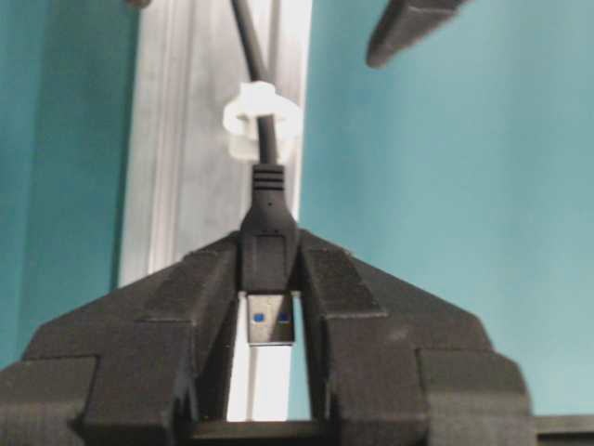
- Give me the range from the camera to the rail at [186, 186].
- About 21.2 centimetres
- How much more distant than pixel [348, 328] is pixel [494, 169]?
- About 15.5 centimetres
- the depth at pixel [231, 55]?
- About 21.4 centimetres
- distance from camera to pixel [285, 276]?
- About 15.3 centimetres
- Depth to pixel [71, 55], please.
- About 23.5 centimetres
- distance from camera to pixel [440, 273]?
- About 23.5 centimetres
- Tell me how far into the scene pixel [26, 172] sits, measured from the camera.
- About 23.0 centimetres
- Between pixel [494, 169] and the rail at [186, 186], how far is it?
- About 12.4 centimetres
